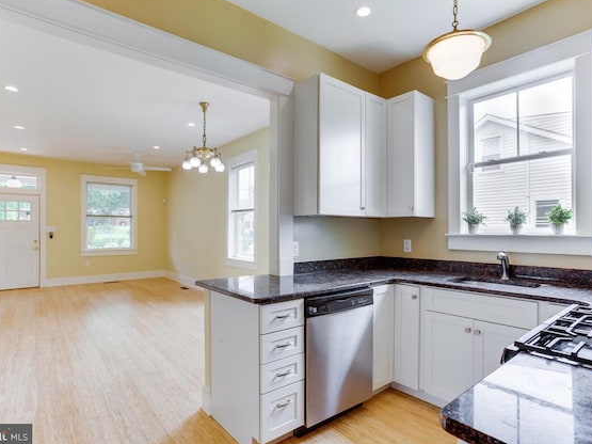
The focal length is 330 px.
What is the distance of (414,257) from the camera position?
10.5 feet

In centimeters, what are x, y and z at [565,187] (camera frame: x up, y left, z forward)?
(25, -194, 238)

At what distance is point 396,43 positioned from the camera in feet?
9.43

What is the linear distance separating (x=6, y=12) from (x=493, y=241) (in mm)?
3335

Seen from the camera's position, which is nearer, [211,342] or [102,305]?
[211,342]

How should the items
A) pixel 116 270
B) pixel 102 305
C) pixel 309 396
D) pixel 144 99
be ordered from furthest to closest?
pixel 116 270
pixel 102 305
pixel 144 99
pixel 309 396

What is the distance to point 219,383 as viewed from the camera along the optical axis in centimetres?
224

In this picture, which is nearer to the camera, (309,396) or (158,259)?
(309,396)

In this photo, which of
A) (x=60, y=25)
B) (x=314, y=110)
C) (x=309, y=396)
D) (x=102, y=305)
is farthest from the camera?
(x=102, y=305)

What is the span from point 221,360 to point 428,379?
4.84 feet

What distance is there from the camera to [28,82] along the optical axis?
3460 mm

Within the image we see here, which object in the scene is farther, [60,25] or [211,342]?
[211,342]

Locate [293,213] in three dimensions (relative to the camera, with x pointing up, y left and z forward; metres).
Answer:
(0.06, 0.02, 2.67)

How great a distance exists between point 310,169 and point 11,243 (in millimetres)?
7277

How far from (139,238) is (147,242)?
23cm

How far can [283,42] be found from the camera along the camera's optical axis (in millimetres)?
2664

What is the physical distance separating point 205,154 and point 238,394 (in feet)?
9.97

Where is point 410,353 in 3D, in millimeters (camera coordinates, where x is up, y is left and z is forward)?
(-990, -859, 2505)

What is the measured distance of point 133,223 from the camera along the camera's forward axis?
8.30m

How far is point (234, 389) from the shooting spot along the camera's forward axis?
2.09 metres

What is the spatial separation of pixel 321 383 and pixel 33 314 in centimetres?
498

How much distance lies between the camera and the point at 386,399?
2521 millimetres

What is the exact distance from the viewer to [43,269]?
7.11 m
